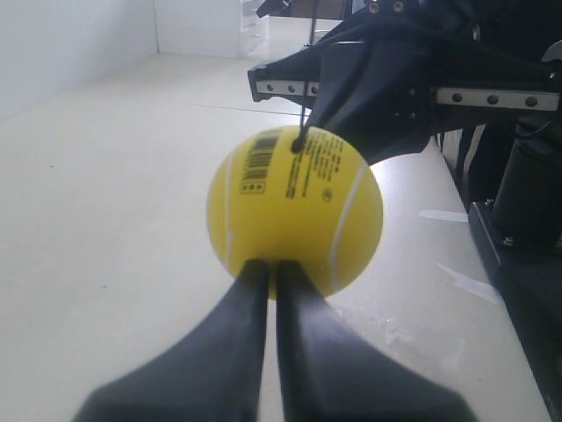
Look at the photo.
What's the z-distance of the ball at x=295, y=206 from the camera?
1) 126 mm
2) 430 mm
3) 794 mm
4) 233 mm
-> 1)
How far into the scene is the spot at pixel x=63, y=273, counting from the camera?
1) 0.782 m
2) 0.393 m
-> 2)
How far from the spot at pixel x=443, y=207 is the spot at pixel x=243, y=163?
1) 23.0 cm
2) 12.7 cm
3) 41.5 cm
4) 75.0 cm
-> 3)
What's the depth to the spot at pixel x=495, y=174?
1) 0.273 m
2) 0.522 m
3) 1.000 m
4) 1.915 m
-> 2)
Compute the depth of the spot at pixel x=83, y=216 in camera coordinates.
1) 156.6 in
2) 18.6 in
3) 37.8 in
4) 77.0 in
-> 2)
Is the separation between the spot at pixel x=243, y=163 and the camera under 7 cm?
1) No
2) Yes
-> 1)
